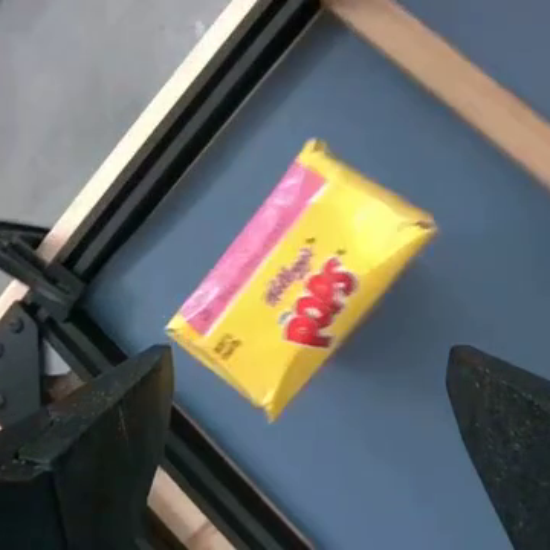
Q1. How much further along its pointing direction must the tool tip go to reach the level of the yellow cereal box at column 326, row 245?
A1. ~1.0 inches

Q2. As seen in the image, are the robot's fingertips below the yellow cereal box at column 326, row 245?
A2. yes

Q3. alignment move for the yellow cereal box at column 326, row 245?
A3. 0.2 inches right, then 0.8 inches up

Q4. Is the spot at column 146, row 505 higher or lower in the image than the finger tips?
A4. lower

